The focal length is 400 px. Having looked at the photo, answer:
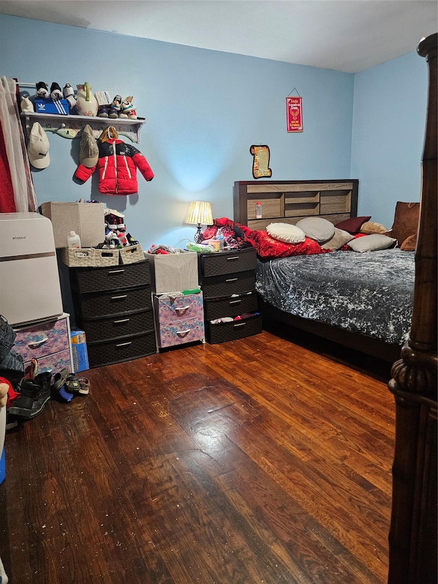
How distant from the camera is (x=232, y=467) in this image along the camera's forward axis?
185 centimetres

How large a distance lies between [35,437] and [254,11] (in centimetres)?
318

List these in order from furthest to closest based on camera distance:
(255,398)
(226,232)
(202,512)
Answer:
(226,232) > (255,398) > (202,512)

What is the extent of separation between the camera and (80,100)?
10.1 feet

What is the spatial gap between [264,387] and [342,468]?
2.84 feet

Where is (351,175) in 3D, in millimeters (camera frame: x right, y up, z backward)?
(1589, 1396, -4812)

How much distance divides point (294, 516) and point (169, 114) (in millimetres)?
3251

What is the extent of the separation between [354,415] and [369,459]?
1.29ft

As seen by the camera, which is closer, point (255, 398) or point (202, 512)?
point (202, 512)

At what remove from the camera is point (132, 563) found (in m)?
1.37

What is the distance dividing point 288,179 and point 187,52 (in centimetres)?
158

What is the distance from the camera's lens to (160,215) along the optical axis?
367cm

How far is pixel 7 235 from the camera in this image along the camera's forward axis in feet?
7.97

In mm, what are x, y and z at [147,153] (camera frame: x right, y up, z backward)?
(-627, 1218, -3518)

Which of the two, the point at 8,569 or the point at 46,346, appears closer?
the point at 8,569

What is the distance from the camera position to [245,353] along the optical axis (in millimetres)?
3236

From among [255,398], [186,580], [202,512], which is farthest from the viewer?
[255,398]

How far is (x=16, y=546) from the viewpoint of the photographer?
1456 millimetres

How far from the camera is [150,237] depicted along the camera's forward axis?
3.67 metres

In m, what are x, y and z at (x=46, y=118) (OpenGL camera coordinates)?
(-1.31, 1.31, -3.03)

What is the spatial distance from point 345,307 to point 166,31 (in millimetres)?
2581

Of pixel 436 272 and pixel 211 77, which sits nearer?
pixel 436 272

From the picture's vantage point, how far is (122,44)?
10.7 feet
